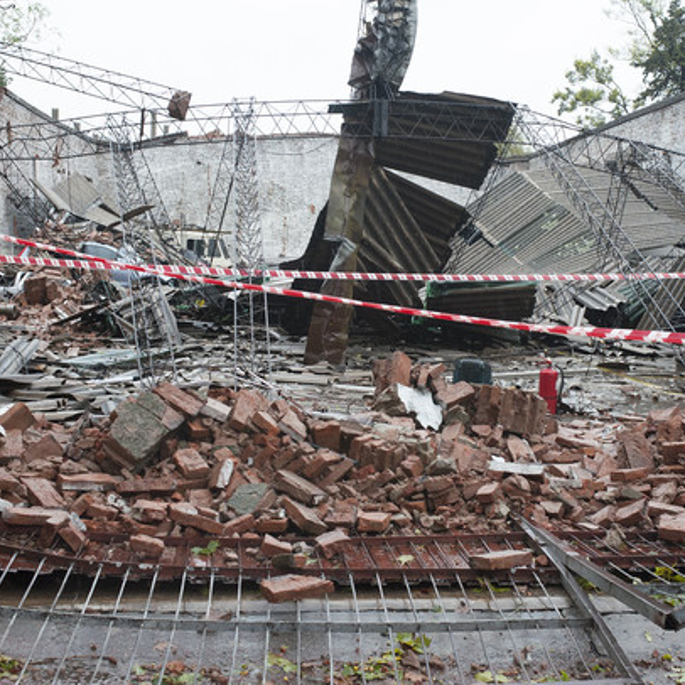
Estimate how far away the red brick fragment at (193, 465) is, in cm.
468.8
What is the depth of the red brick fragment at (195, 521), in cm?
413.7
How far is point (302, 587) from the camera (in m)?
3.54
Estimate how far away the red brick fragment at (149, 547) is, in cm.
388.3
